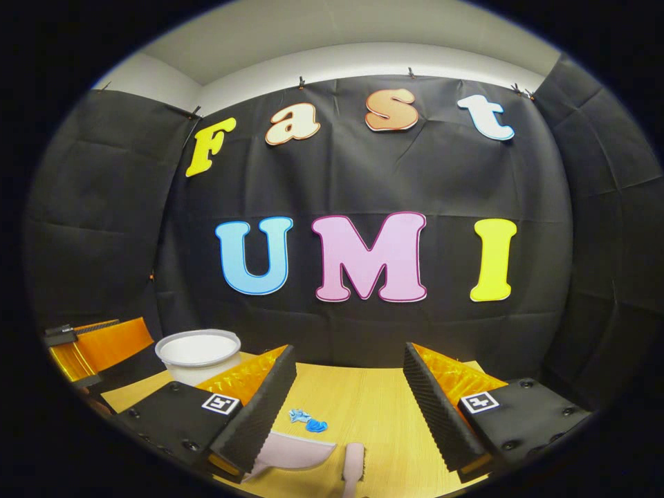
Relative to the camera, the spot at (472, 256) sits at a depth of 55 centimetres.
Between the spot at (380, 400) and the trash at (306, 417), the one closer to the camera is the trash at (306, 417).
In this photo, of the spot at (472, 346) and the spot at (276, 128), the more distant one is the spot at (276, 128).
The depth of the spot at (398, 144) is 62 centimetres.
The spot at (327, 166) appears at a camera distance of 67 centimetres.
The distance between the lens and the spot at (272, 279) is 70 centimetres.
